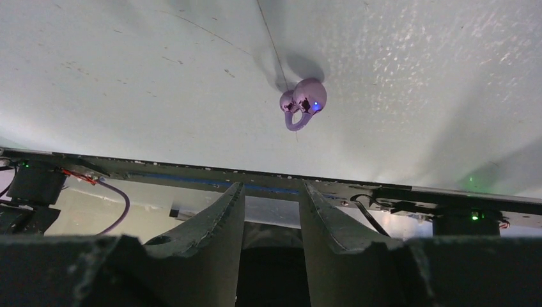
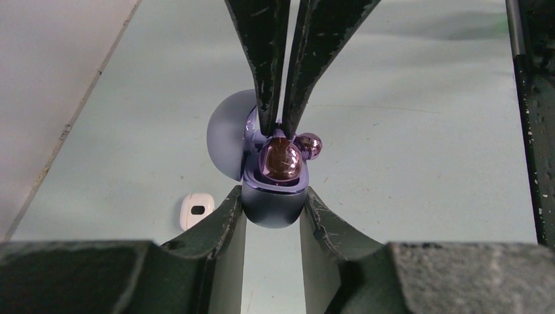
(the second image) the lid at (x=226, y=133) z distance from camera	11.1 cm
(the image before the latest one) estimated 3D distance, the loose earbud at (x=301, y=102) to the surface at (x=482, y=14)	7.5 cm
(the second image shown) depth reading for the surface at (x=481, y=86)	39.9 cm
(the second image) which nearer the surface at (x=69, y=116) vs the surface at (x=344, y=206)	the surface at (x=344, y=206)
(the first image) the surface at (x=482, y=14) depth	9.3 cm
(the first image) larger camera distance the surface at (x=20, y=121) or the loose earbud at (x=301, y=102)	the surface at (x=20, y=121)
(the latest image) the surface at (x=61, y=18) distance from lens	49.1 cm
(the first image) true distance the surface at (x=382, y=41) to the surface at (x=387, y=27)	0.8 cm
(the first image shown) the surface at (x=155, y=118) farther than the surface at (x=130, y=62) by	7.0 cm
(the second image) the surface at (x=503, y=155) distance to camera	35.6 cm
